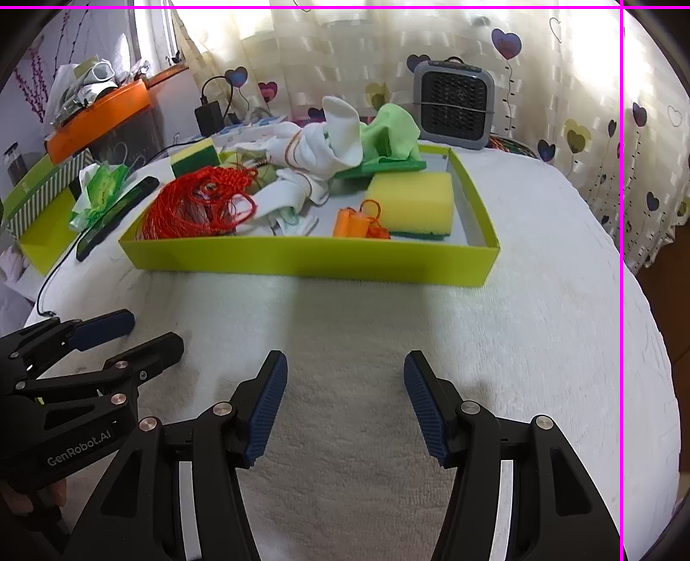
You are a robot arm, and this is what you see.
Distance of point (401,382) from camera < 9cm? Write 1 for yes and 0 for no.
0
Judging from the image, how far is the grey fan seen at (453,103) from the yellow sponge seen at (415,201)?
25.9cm.
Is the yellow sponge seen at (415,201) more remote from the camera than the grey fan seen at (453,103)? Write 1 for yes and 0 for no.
0
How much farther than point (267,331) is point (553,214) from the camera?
6.1cm.
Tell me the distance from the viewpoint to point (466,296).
14.9cm.
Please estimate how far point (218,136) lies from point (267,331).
43.5cm.
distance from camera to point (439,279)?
14.9cm.
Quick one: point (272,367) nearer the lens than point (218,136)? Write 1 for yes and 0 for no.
1
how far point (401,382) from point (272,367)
6.1cm.
